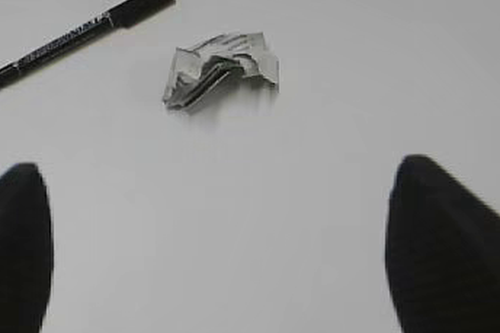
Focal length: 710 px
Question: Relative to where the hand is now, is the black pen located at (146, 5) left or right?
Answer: Left

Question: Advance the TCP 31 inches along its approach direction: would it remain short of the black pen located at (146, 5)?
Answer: No

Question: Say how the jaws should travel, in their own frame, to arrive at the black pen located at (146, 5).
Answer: Left 1.7 inches / down 3.0 inches / forward 12.7 inches

